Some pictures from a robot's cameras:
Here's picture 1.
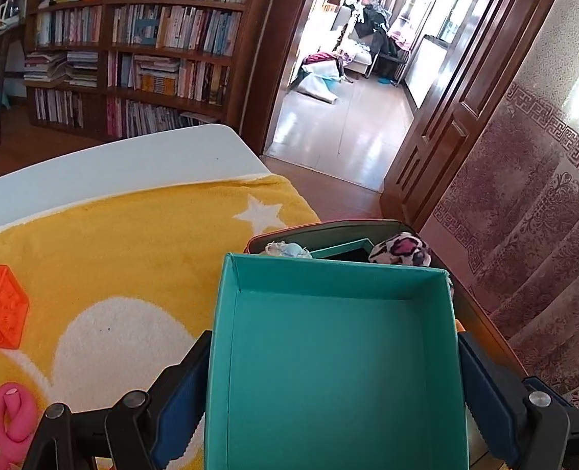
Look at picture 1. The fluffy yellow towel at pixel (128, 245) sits 295 millimetres from the camera.
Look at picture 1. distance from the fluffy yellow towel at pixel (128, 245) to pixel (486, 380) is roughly 318 millimetres
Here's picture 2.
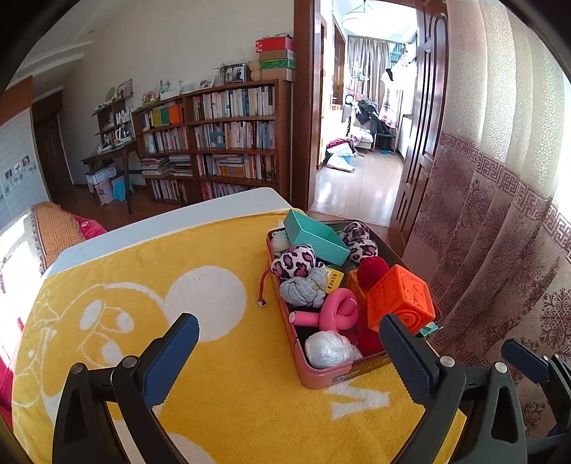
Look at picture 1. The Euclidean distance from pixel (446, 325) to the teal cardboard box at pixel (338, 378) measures 46 millimetres.
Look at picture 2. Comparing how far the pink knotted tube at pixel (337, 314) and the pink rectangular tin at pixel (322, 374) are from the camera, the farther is the pink knotted tube.
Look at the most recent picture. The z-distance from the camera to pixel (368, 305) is 226 millimetres.
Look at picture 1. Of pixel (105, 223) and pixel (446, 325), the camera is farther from pixel (105, 223).
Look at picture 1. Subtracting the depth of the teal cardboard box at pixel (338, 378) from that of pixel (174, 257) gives 189 millimetres.
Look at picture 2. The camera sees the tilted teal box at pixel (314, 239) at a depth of 288 millimetres.
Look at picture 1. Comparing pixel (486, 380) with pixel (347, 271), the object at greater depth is pixel (347, 271).
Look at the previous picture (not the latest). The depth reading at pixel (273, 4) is 1161 millimetres.
